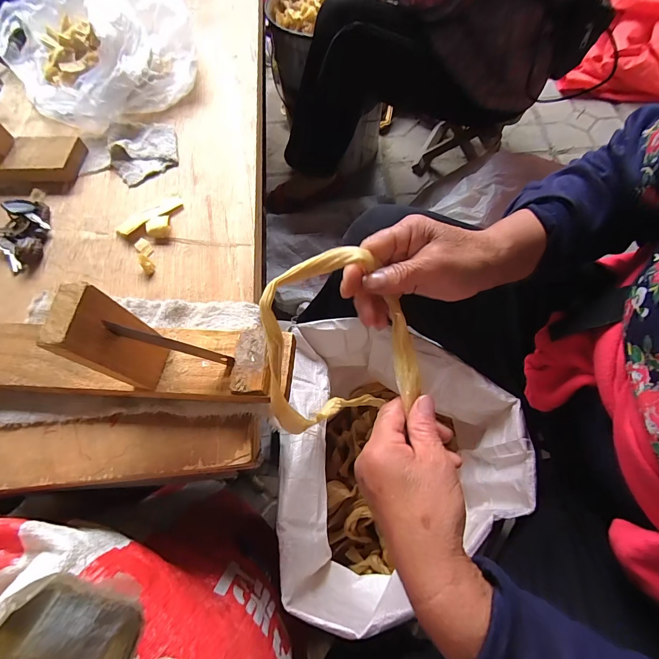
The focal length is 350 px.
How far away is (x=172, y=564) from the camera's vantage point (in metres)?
0.30

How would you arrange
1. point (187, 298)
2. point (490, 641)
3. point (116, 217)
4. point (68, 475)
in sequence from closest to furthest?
1. point (490, 641)
2. point (68, 475)
3. point (187, 298)
4. point (116, 217)

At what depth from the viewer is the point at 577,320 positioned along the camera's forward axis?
33.5 cm

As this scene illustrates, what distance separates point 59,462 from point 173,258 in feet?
0.70

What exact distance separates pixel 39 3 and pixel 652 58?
5.323 ft

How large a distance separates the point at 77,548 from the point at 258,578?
18.1 centimetres

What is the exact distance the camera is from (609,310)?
31.0 cm

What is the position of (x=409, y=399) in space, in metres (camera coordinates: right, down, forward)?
(0.062, 0.054, 0.273)

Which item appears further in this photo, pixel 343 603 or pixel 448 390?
pixel 448 390

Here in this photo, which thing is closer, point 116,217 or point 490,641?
point 490,641

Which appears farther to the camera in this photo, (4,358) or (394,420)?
(4,358)

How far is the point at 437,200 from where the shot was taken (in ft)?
2.33

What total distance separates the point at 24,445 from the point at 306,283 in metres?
0.67

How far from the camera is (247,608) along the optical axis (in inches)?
12.21

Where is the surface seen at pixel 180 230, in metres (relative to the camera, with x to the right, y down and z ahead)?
(-0.166, -0.111, 0.399)

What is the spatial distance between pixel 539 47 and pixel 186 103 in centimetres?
67.7

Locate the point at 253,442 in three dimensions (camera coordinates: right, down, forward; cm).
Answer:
(-6.3, 9.3, 29.4)

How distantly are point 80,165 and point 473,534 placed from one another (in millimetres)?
626

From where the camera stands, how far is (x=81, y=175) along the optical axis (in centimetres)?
45.5

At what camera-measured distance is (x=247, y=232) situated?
391mm

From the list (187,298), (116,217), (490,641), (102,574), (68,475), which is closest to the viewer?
(490,641)

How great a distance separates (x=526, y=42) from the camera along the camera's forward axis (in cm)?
67.6

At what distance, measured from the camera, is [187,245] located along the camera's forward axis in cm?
38.9
